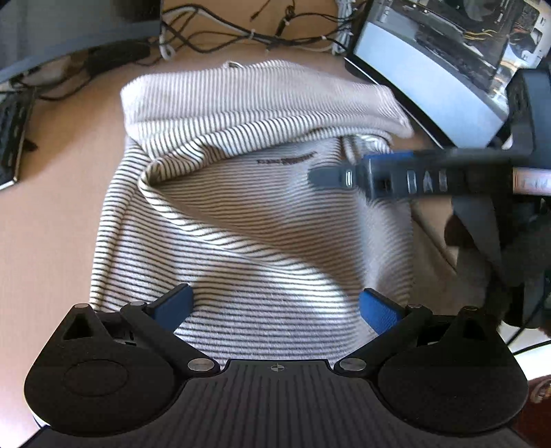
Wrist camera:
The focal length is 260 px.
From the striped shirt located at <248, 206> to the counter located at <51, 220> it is 6 in.
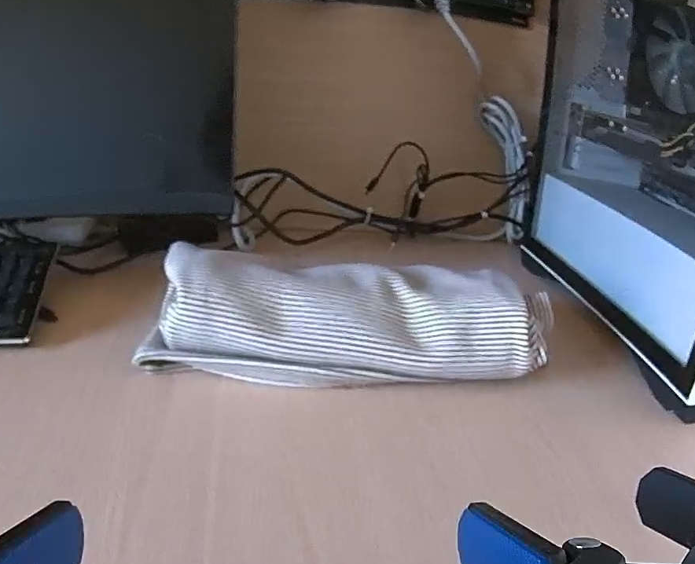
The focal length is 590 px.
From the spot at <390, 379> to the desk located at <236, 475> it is 6 in.
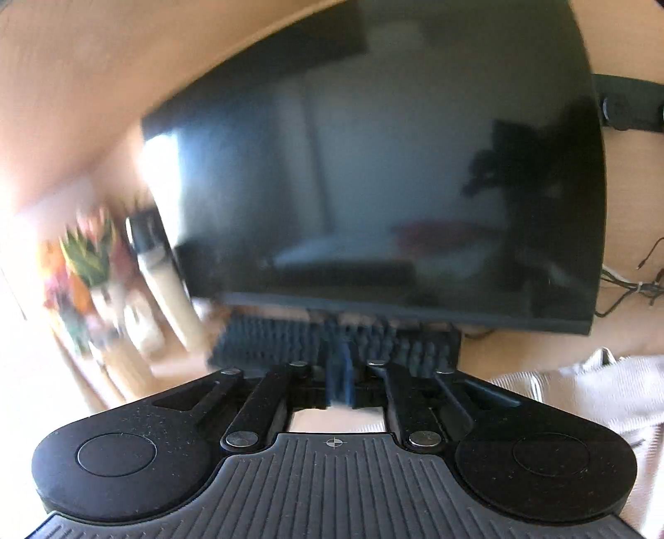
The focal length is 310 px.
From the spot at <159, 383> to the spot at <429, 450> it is 23 in.
